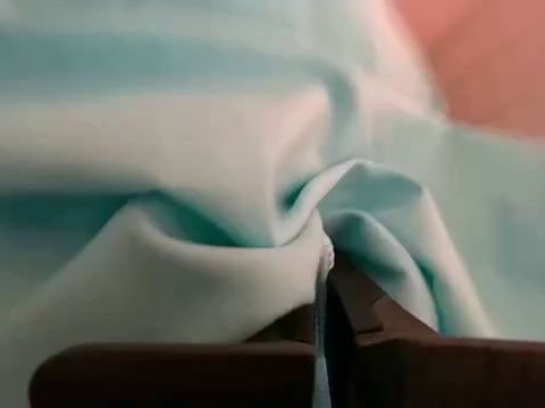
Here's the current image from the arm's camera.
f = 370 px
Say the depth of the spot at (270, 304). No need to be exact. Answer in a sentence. From where the picture was taken, the spot at (270, 304) is about 3 inches away.
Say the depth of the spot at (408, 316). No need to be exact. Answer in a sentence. From where the picture was taken, the spot at (408, 316) is about 3 inches away.
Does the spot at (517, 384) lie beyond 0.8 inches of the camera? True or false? True
